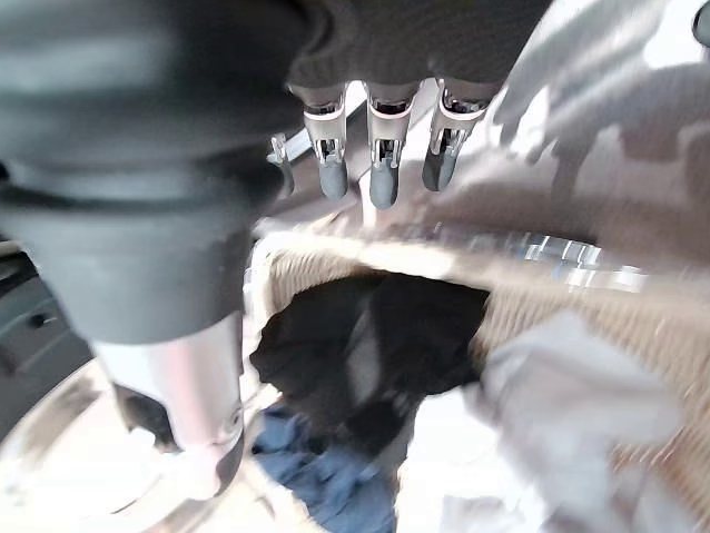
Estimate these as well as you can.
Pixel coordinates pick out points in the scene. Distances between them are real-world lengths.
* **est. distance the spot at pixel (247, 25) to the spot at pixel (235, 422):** 7.8 centimetres
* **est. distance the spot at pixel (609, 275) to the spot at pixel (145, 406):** 21.3 centimetres
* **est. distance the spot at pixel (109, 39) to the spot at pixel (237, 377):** 6.5 centimetres
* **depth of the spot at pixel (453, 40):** 7.2 centimetres
